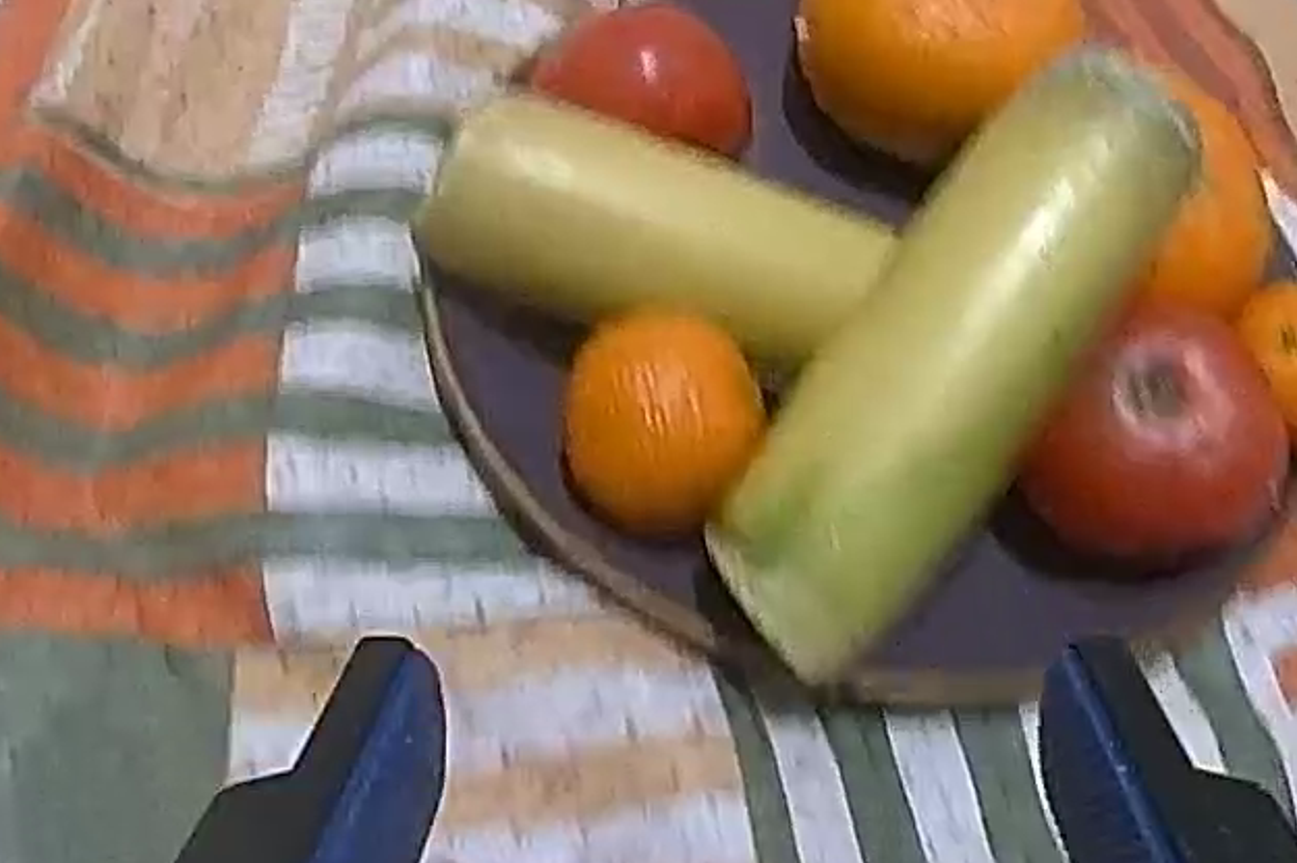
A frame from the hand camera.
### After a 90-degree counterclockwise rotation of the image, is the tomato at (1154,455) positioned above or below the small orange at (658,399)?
above

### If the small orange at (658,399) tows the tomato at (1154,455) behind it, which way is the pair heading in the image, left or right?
left

